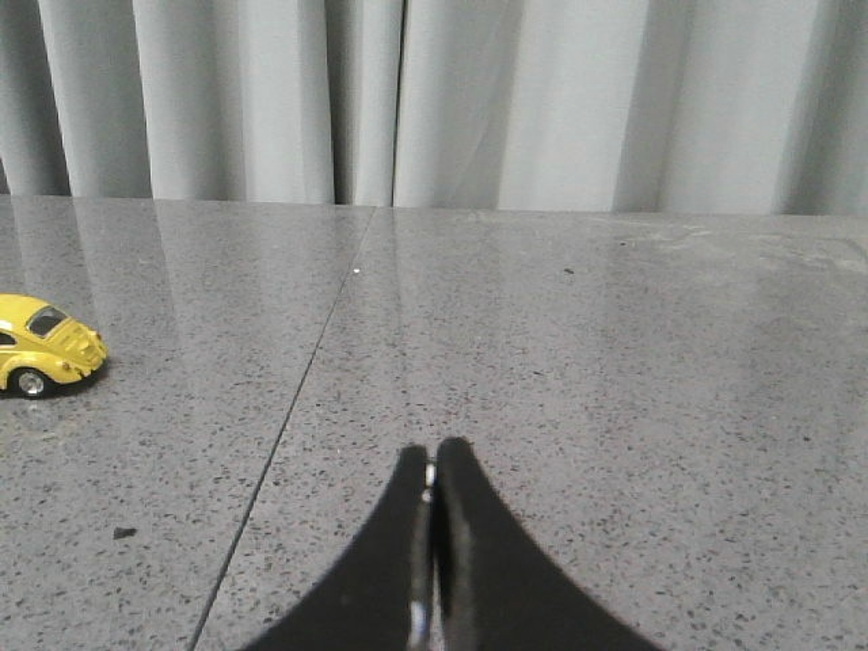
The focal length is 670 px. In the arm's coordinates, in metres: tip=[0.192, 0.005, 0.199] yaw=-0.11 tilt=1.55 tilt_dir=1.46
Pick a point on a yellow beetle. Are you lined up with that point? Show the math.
Yellow beetle: pixel (49, 349)
Spot straight below the gripper: below the picture
Gap right in the picture ≈ -0.188 m
Gap up in the picture ≈ 0.194 m
Picture right, in the arm's axes = (cos(yaw), sin(yaw)) = (cos(-0.11), sin(-0.11)) = (0.994, -0.110)
Picture up, in the arm's axes = (-sin(yaw), cos(yaw)) = (0.110, 0.994)
Move = gap right × picture right + gap up × picture up = -0.188 × (0.994, -0.110) + 0.194 × (0.110, 0.994) = (-0.166, 0.214) m
New position = tip + move = (0.192, 0.005) + (-0.166, 0.214) = (0.026, 0.219) m
Distance to move = √((-0.166)² + 0.214²) = 0.271 m
Lined up (within 0.02 m)? 0.271 ≥ 0.02, so no
